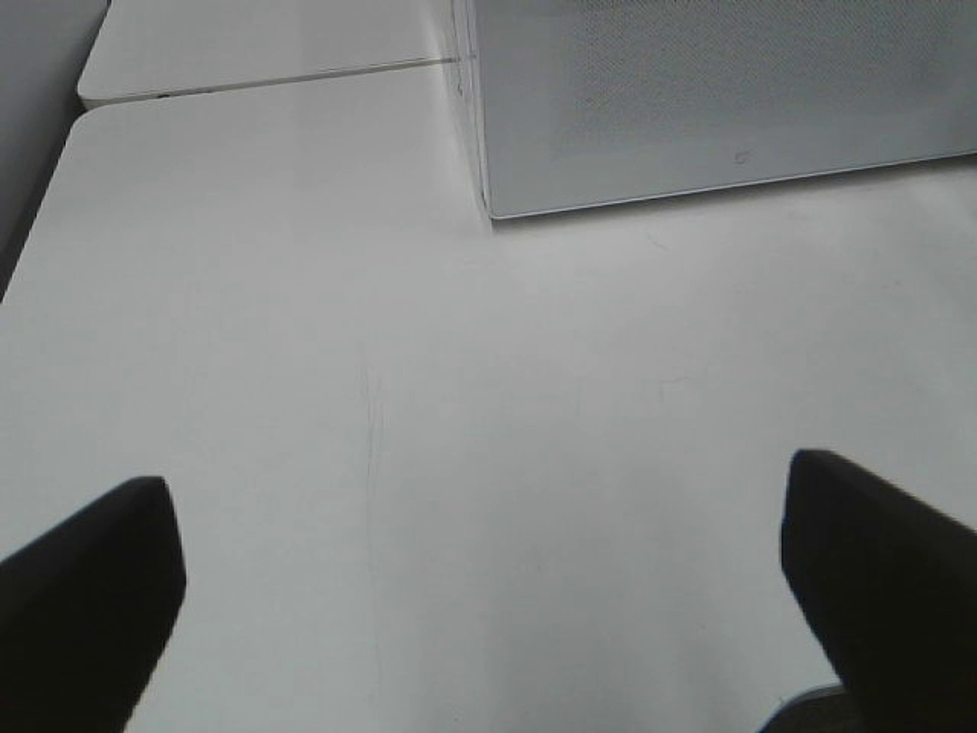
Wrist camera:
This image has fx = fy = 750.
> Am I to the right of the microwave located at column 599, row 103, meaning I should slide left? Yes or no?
No
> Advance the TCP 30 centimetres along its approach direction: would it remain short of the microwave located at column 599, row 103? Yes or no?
Yes
